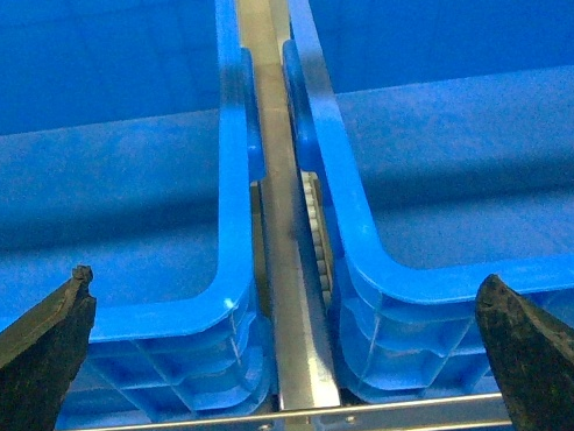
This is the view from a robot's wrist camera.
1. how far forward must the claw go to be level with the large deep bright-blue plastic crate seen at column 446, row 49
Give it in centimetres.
about 39.7 cm
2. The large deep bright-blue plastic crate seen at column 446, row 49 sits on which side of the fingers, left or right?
right
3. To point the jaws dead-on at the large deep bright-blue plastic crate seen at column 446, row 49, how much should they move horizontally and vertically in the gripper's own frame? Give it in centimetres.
right 18.8 cm / down 4.1 cm
